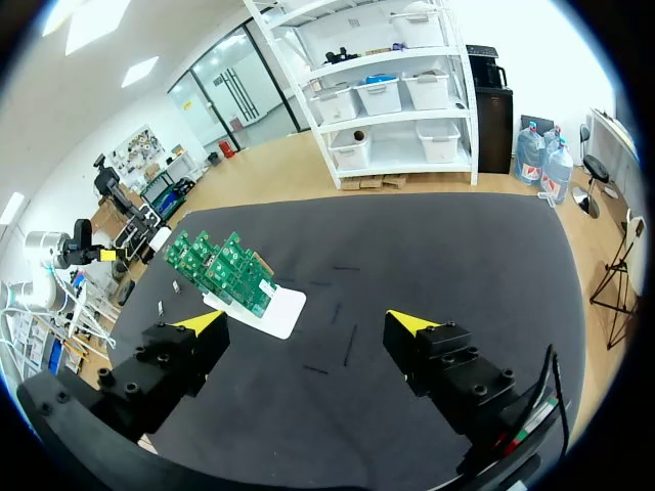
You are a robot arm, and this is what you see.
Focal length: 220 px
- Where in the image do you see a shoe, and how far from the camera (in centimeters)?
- not in frame
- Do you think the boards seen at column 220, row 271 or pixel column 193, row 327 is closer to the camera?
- pixel column 193, row 327
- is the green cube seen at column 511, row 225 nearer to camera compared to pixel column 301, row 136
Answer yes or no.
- not in this picture
